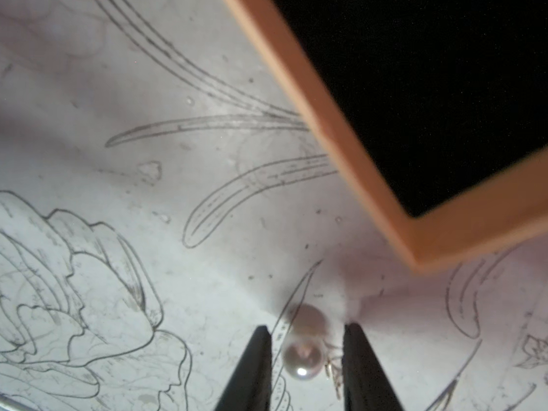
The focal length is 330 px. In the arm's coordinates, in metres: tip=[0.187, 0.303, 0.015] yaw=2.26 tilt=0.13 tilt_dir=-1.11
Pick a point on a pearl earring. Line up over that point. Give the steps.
Pearl earring: pixel (302, 359)
Where the gripper would land: (312, 318)
Gap right in the image: about -0.002 m
Gap up in the image: about -0.012 m
Image right, in the arm's axes = (cos(yaw), sin(yaw)) = (cos(2.26), sin(2.26)) = (-0.636, 0.772)
Image up, in the arm's axes = (-sin(yaw), cos(yaw)) = (-0.772, -0.636)
Move = gap right * image right + gap up * image up = -0.002 * (-0.636, 0.772) + (-0.012) * (-0.772, -0.636) = (0.011, 0.006) m
Target = tip + move = (0.187, 0.303) + (0.011, 0.006) = (0.198, 0.309) m
Length of the move = sqrt(0.011^2 + 0.006^2) = 0.013 m
Already lined up (within 0.02 m)? 0.013 < 0.02, so yes
